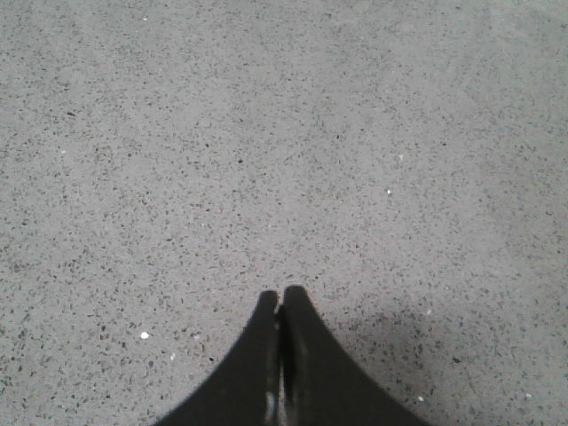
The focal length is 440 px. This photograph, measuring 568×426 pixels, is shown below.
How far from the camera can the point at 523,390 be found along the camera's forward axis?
0.782 feet

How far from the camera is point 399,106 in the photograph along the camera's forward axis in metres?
0.342

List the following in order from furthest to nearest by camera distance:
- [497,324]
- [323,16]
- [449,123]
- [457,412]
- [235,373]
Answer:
1. [323,16]
2. [449,123]
3. [497,324]
4. [457,412]
5. [235,373]

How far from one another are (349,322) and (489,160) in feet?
0.542

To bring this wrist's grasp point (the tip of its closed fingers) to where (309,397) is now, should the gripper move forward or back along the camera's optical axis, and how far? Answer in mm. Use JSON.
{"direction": "back", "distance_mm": 48}

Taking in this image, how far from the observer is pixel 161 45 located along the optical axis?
360mm

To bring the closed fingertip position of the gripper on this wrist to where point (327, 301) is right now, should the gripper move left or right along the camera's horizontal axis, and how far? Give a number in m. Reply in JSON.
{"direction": "right", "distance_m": 0.024}

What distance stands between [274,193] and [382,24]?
20.5cm

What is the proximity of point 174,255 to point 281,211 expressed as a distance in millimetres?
73

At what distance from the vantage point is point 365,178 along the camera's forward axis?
30.4 centimetres

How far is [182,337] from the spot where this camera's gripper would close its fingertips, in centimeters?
14.3

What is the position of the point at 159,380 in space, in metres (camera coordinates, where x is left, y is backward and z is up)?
(0.063, -0.229, -0.092)

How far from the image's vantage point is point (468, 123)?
1.107 ft

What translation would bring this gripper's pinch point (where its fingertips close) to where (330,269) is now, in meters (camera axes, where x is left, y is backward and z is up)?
(-0.027, -0.150, -0.009)

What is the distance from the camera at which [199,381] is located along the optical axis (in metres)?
0.230

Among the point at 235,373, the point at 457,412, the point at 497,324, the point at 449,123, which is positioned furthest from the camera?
the point at 449,123

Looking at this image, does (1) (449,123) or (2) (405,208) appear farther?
(1) (449,123)

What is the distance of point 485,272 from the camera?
0.898 feet

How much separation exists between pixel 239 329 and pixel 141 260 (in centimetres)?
7.2

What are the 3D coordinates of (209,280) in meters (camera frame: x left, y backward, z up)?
(0.042, -0.258, -0.046)

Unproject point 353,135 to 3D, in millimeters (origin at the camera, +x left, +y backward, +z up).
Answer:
(-54, -323, 50)

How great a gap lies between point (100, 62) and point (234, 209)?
171 millimetres

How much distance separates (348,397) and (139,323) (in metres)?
0.200

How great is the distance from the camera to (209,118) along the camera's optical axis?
1.061 feet

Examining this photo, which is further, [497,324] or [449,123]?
[449,123]

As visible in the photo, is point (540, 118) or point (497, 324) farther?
point (540, 118)

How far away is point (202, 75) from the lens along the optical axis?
34.6 centimetres
